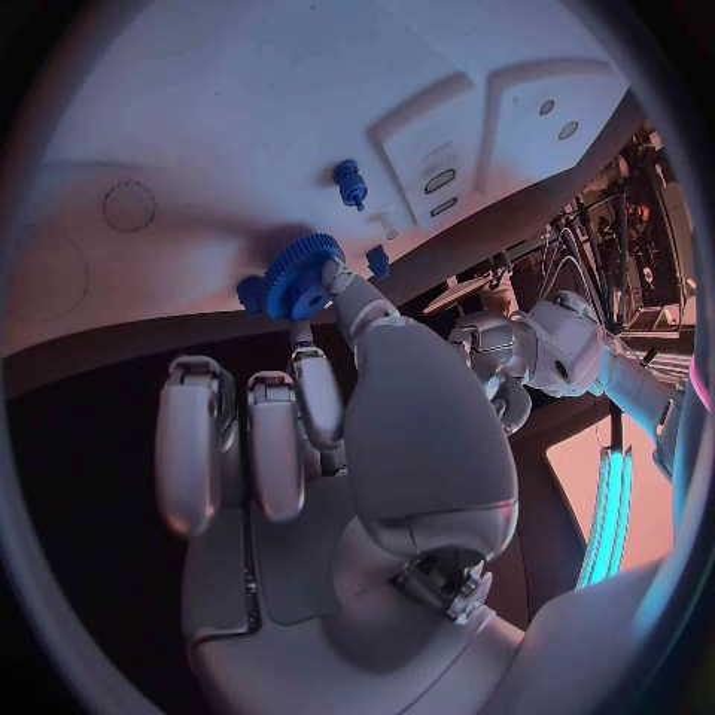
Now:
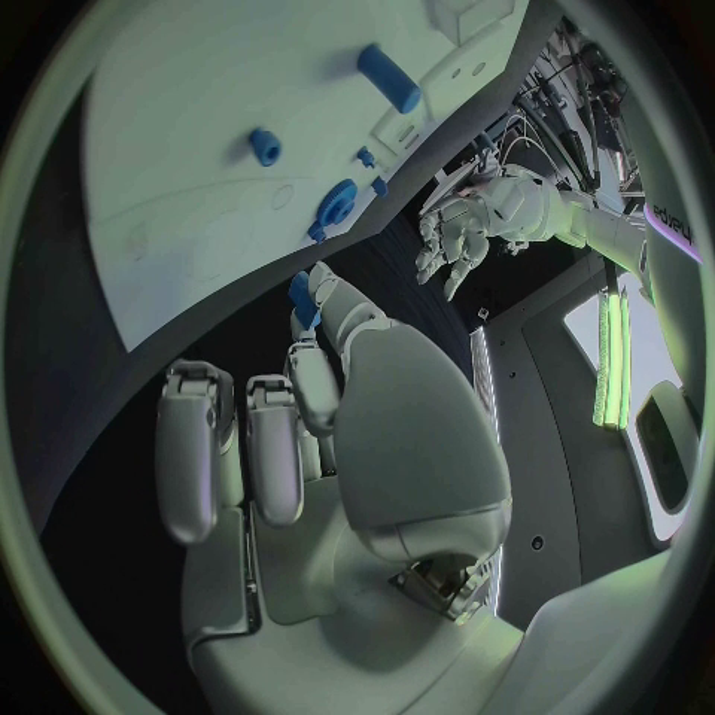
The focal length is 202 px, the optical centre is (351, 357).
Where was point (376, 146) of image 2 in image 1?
[380, 173]
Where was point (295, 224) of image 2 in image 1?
[201, 271]
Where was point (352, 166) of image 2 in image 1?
[323, 195]
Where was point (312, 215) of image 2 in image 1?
[239, 265]
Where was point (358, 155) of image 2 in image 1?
[336, 174]
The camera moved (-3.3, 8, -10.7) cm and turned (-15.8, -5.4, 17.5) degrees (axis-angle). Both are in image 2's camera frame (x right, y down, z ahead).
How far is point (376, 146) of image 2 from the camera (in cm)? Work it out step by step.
Same point in image 1: (380, 173)
Lens distortion: too large to triangulate
Estimated depth ≈ 17.9 cm
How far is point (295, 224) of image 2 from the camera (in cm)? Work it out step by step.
Same point in image 1: (201, 271)
Lens distortion: too large to triangulate
Estimated depth ≈ 20.4 cm
